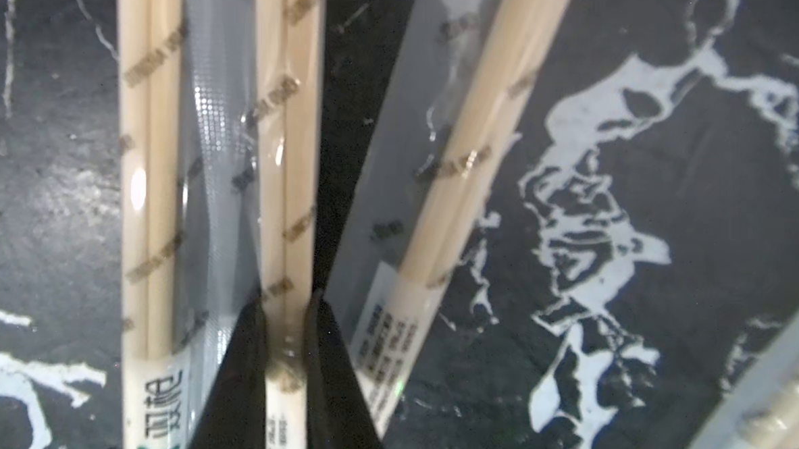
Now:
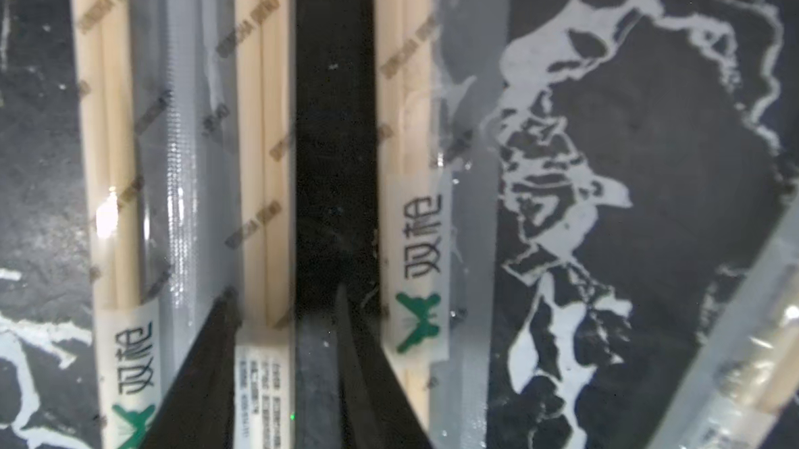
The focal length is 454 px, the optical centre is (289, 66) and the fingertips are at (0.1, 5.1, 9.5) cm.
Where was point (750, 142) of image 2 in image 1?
out of view
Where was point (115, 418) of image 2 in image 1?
out of view
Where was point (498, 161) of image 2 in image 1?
[536, 217]
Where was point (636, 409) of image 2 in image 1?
[654, 447]
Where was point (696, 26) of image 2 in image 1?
[758, 87]
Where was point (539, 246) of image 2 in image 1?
[571, 298]
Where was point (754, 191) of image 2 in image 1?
[797, 250]
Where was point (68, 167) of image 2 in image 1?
[81, 217]
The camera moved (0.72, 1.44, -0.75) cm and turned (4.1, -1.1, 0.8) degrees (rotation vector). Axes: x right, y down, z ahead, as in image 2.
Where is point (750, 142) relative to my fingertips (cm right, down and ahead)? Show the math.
Same point in image 1: out of view, so can't triangulate
Depth by eye ≈ 8.7 cm
Right of the camera = (x - centre x) * depth / focal length = (750 - 289) * 8.7 / 454 = 8.8 cm
Down from the camera = (y - centre y) * depth / focal length = (142 - 66) * 8.7 / 454 = 1.5 cm
From the fingertips = (right, down, depth) - fingertips = (8.8, 1.5, 8.7) - (0.1, 5.1, 9.5) = (8.7, -3.6, -0.8) cm
Between the fingers? no
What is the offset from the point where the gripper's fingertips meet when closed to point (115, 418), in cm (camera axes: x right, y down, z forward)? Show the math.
Same point in image 1: out of view, so can't triangulate
Depth by eye ≈ 10.1 cm
Right of the camera ≈ -3.9 cm
Down from the camera ≈ 7.3 cm
From the fingertips = (right, down, depth) - fingertips = (-3.9, 7.3, 10.1) - (0.1, 5.1, 9.5) = (-4.0, 2.2, 0.6) cm
Between the fingers? no
